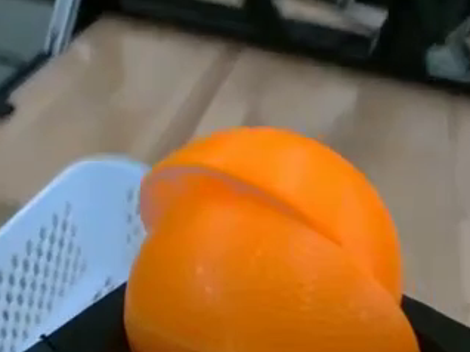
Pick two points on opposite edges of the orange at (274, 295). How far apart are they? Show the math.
Actual span ≈ 4.3 cm
Endpoints: (130, 276), (402, 313)
Span in the image = sqrt((402 - 130)^2 + (313 - 276)^2) = 275 px
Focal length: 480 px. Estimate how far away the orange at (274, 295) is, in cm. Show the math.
Distance = focal length * actual span / span in the image = 480 * 4.3 / 275 = 7.5 cm
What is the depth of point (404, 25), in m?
0.490
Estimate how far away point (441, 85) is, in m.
0.506
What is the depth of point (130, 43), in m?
0.528
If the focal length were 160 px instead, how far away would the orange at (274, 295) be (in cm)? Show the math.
Distance = focal length * actual span / span in the image = 160 * 4.3 / 275 = 2.5 cm
